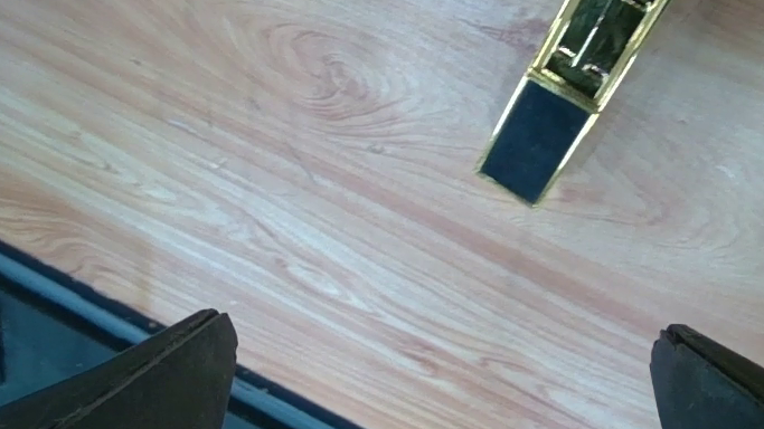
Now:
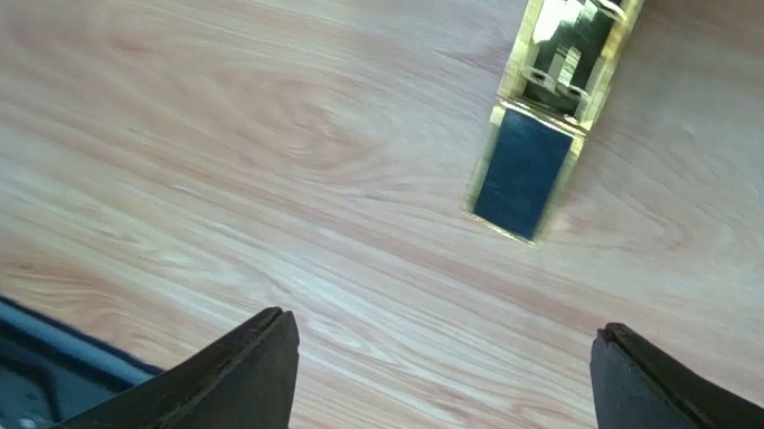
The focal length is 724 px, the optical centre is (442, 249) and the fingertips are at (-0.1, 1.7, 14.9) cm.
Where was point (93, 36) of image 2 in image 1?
out of view
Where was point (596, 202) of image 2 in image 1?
[589, 175]
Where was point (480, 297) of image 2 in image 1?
[465, 255]
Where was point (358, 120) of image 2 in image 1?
[373, 76]
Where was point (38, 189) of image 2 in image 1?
[15, 110]
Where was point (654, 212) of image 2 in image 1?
[641, 189]
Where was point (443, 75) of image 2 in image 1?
[465, 43]
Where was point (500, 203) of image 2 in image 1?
[509, 170]
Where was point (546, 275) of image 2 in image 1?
[533, 239]
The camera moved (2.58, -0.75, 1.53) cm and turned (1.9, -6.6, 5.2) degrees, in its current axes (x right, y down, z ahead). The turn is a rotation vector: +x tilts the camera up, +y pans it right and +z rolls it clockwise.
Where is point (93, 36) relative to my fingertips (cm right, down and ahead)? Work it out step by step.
In image 1: out of view, so can't triangulate
Estimated depth ≈ 24.9 cm
Right of the camera = (x − centre x) × depth ÷ focal length = (93 − 442) × 24.9 ÷ 724 = -12.0 cm
Down from the camera = (y − centre y) × depth ÷ focal length = (36 − 249) × 24.9 ÷ 724 = -7.3 cm
Offset = (right, down, depth) − fingertips = (-12.0, -7.3, 24.9) − (-0.1, 1.7, 14.9) = (-11.9, -9.0, 10.0) cm
Between the fingers? no
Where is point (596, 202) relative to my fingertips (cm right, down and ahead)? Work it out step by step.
In image 1: (589, 175)
Lens distortion: small
Without the rotation = (589, 175) rotated by (-1.9, 6.6, -5.2) degrees = (671, 180)
Parallax in x = 671 − 596 = 75 px
Pixels from centre = 671 − 442 = 229 px
Depth = (focal length × move right − pixels from centre × move ahead) ÷ parallax = (724 × 2.58 − 229 × 1.53) ÷ 75 = (1867.92 − 350.37) ÷ 75 = 1517.55 ÷ 75 = 20.2 cm
Right of the camera = (x − centre x) × depth ÷ focal length = (596 − 442) × 20.2 ÷ 724 = 4.3 cm
Down from the camera = (y − centre y) × depth ÷ focal length = (202 − 249) × 20.2 ÷ 724 = -1.3 cm
Offset = (right, down, depth) − fingertips = (4.3, -1.3, 20.2) − (-0.1, 1.7, 14.9) = (4.4, -3.0, 5.3) cm
Between the fingers? no
